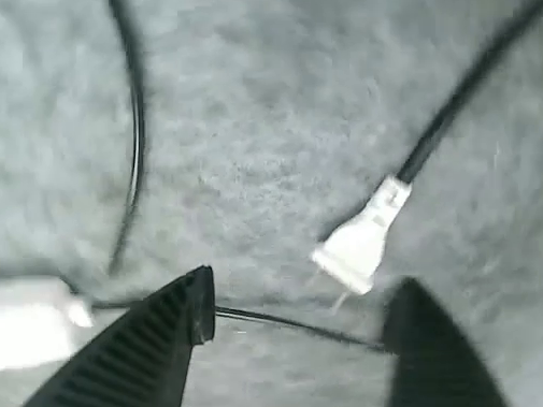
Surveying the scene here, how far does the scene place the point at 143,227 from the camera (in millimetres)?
178

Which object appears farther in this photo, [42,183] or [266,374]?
[266,374]

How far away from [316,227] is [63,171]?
9.2 cm

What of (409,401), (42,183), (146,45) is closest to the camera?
(409,401)

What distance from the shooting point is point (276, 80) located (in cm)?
15.1

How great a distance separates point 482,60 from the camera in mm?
151

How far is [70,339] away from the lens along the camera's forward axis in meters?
0.208

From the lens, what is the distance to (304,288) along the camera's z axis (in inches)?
7.74

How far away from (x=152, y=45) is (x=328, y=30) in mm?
52

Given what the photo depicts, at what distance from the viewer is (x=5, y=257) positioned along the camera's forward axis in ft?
0.600

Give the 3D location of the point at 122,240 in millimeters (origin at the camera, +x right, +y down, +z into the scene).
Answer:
(-56, 14, 181)

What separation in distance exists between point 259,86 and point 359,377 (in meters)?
0.145

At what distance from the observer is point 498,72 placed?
15.3cm

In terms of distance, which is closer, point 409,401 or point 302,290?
point 409,401

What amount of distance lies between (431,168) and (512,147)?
0.027 meters

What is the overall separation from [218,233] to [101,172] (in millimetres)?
47

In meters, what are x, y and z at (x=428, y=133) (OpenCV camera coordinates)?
(0.052, -0.023, 0.163)

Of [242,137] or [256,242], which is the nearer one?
[242,137]

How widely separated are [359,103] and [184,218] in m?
0.074

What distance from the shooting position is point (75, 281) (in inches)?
7.51

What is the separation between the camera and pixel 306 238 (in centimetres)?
18.4

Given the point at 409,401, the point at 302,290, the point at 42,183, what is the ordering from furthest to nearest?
the point at 302,290 → the point at 42,183 → the point at 409,401

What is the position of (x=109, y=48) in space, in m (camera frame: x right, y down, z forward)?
(-0.048, -0.046, 0.144)
